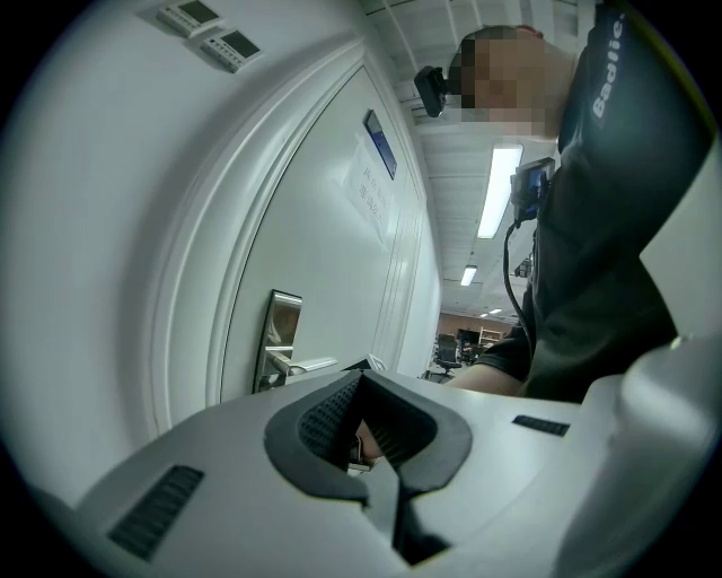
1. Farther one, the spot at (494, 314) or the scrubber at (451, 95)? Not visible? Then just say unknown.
unknown
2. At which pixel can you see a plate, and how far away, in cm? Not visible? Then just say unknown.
(276, 338), 29 centimeters
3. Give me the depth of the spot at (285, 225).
29 centimeters
